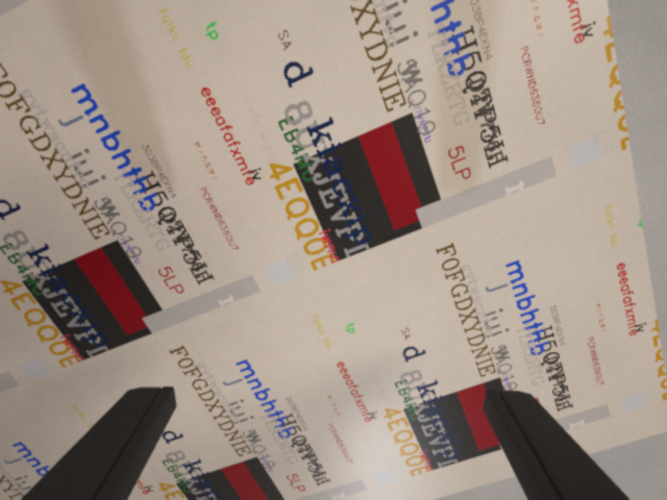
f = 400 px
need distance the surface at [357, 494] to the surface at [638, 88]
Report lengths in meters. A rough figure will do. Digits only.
0.14

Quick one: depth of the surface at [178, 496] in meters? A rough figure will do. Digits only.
0.14

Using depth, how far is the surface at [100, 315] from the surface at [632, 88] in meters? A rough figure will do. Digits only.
0.15

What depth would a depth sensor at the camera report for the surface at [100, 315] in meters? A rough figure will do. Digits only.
0.11

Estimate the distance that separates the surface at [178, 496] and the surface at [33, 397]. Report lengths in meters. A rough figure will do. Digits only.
0.06

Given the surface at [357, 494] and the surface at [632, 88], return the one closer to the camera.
surface at [632, 88]

